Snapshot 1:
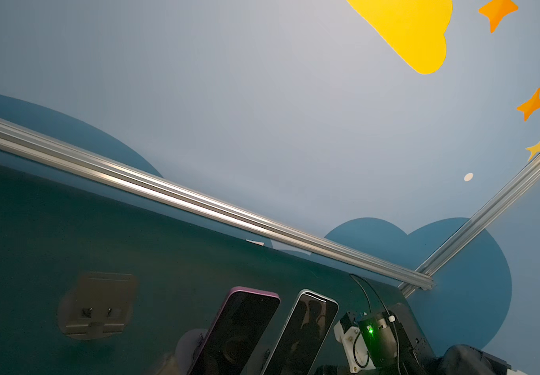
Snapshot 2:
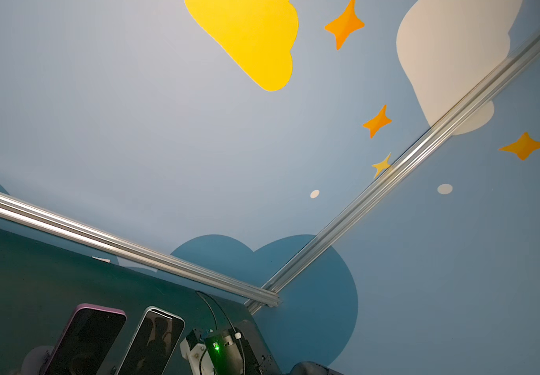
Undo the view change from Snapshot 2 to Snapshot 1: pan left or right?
Right.
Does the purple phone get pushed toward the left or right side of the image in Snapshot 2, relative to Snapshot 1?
Left.
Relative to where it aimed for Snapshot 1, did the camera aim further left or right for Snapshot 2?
Right.
